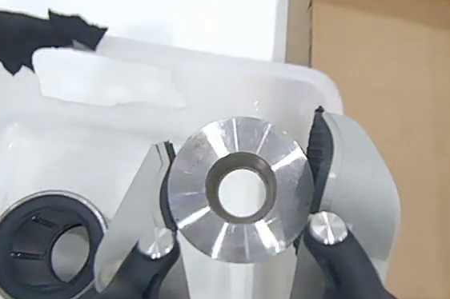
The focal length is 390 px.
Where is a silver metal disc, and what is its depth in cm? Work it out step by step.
Position in the image: (242, 143)
Edges: (240, 117), (240, 262)
Size in pixels = 262 − 117 = 145 px
True size ≈ 4.2 cm
Distance = focal length × true size / size in pixels = 390 × 4.2 / 145 = 11.3 cm
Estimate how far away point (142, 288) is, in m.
0.079
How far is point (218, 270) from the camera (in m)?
0.248
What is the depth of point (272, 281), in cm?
23.8
